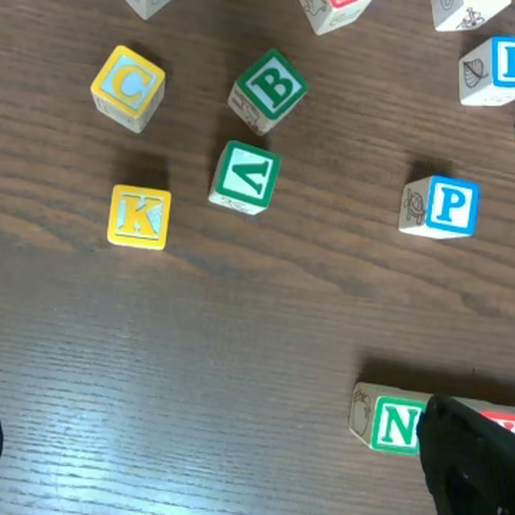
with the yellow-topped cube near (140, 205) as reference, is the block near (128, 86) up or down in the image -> up
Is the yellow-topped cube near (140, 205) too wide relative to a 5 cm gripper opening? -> no
